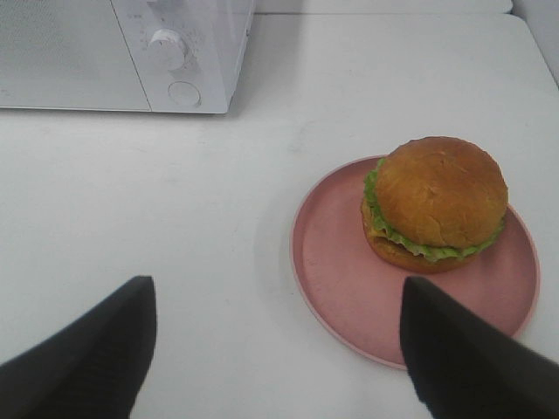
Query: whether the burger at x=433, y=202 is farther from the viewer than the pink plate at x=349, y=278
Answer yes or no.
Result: no
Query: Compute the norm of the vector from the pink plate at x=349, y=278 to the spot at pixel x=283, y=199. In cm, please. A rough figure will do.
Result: 11 centimeters
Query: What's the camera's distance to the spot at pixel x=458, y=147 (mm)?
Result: 348 millimeters
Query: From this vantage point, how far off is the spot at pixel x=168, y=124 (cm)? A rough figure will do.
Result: 53 centimeters
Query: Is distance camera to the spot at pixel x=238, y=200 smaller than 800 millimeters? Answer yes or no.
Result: yes
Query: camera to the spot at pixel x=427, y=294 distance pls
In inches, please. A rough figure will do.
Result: 4 inches
